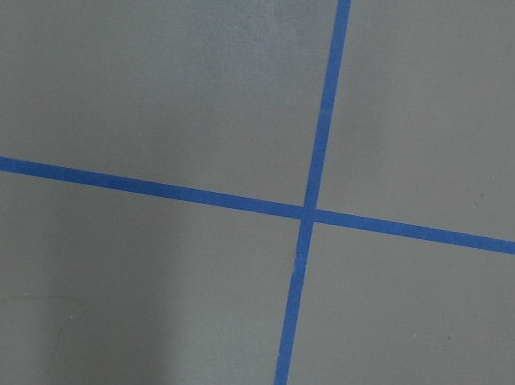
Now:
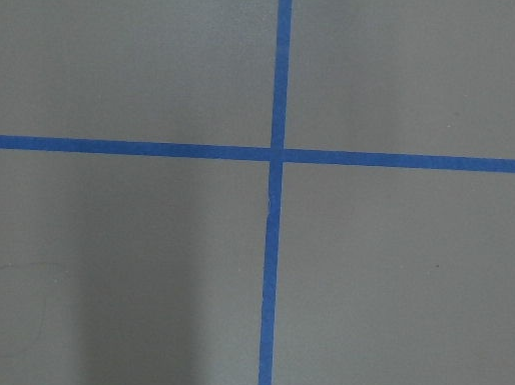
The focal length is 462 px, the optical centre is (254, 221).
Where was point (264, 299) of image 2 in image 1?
[279, 354]
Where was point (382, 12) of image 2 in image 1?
[424, 89]
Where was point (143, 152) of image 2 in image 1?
[177, 196]
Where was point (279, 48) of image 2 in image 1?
[322, 111]
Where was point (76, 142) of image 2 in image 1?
[110, 179]
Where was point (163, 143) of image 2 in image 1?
[198, 190]
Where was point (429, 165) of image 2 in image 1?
[451, 240]
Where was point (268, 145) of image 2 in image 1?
[301, 204]
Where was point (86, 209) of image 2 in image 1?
[112, 247]
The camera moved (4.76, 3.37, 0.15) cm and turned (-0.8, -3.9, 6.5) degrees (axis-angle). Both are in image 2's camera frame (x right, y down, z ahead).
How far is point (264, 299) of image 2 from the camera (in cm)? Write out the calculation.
Same point in image 1: (279, 354)
Lens distortion: small
Without the rotation = (279, 354) rotated by (0.8, 3.9, -6.5) degrees = (325, 342)
Disparity in x = 325 - 264 = 61 px
Pixels from centre = 325 - 254 = 71 px
Depth = (focal length × move right - pixels from centre × move ahead) / disparity = (462 × 4.76 - 71 × 0.15) / 61 = (2199.12 - 10.65) / 61 = 2188.47 / 61 = 35.9 cm
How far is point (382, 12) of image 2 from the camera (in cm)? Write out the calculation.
Same point in image 1: (424, 89)
Lens distortion: small
Without the rotation = (424, 89) rotated by (0.8, 3.9, -6.5) degrees = (444, 58)
Disparity in x = 444 - 382 = 62 px
Pixels from centre = 444 - 254 = 190 px
Depth = (focal length × move right - pixels from centre × move ahead) / disparity = (462 × 4.76 - 190 × 0.15) / 62 = (2199.12 - 28.5) / 62 = 2170.62 / 62 = 35.0 cm
